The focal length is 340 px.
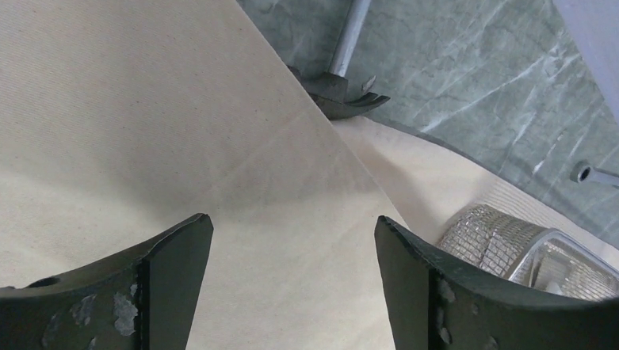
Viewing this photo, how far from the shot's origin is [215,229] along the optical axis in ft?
0.62

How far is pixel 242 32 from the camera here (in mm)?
158

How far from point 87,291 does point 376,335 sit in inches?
11.43

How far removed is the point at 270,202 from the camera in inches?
7.89

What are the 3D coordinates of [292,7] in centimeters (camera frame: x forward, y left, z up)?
(16.5, 0.8, 8.0)

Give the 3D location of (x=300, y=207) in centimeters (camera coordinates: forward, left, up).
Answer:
(21.2, 0.5, -2.0)

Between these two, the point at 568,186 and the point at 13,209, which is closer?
the point at 13,209

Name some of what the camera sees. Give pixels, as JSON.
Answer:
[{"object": "mesh tray", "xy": [486, 238]}]

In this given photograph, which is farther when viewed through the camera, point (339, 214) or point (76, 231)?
point (339, 214)

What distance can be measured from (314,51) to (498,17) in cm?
13.7

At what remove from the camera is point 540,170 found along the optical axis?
328 mm

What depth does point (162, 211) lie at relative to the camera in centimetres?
17.2

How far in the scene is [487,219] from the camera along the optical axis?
27.5 centimetres

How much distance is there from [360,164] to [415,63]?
0.230ft

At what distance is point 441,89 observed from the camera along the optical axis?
0.23m

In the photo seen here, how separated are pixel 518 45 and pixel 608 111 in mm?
177

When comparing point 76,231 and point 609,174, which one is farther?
point 609,174

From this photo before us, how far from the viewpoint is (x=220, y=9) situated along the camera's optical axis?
0.15 m
